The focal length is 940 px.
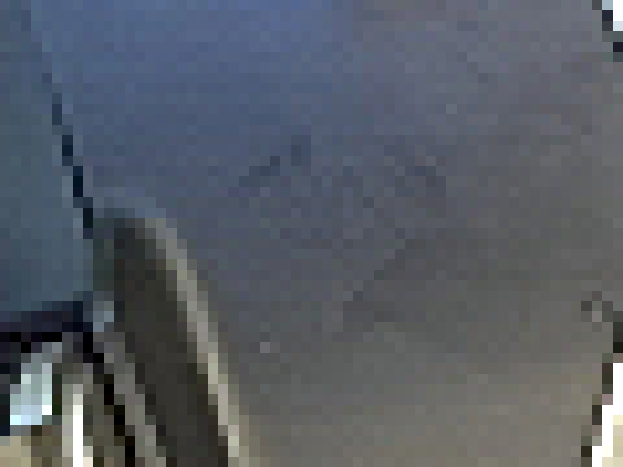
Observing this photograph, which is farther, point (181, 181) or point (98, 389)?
point (181, 181)

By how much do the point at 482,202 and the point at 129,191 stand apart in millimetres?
145

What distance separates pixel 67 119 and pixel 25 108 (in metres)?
0.039

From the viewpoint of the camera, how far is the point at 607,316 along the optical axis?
0.386m

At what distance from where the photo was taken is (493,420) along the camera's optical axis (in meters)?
0.387

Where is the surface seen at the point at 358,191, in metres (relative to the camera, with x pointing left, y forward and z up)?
(-0.017, 0.400, 0.017)

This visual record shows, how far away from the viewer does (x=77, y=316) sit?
404 millimetres

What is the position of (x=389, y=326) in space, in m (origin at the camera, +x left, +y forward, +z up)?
(-0.029, 0.391, -0.037)

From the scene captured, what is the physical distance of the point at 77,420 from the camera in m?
0.334

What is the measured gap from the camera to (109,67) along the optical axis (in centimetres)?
42.2

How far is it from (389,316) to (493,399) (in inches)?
1.95

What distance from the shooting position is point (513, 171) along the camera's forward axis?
1.295 ft

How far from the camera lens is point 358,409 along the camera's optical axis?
38.2 cm

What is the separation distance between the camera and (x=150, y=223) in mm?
400

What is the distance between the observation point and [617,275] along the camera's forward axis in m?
0.387

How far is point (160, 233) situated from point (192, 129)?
49mm

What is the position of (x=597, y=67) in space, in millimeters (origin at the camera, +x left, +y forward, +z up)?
(-106, 397, 64)

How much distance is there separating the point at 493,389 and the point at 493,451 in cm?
2.4

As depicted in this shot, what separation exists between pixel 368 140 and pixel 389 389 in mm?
101
